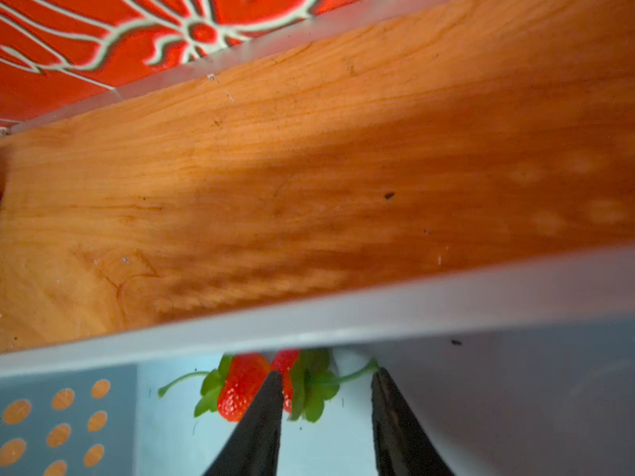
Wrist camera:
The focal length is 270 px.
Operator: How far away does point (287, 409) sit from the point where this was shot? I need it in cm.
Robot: Point (287, 409) sits about 11.0 cm away.
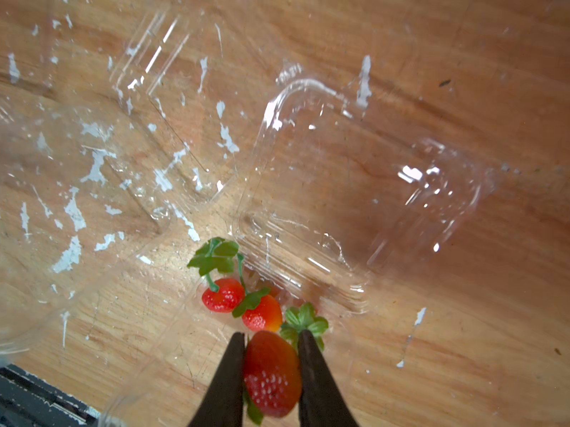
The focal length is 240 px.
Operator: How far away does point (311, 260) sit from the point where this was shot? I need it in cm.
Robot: Point (311, 260) sits about 16.0 cm away.
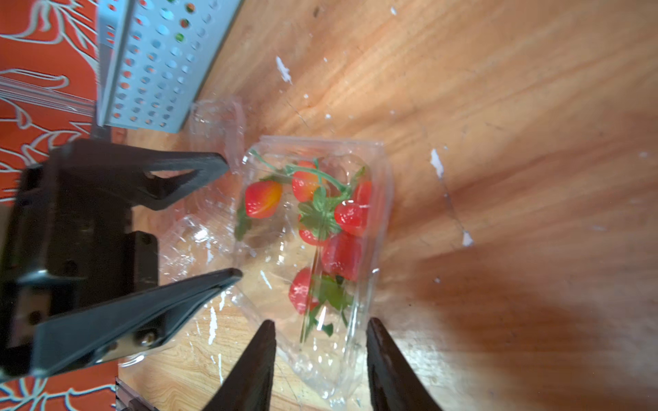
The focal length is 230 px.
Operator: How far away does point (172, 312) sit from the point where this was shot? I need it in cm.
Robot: Point (172, 312) sits about 13.2 cm away.
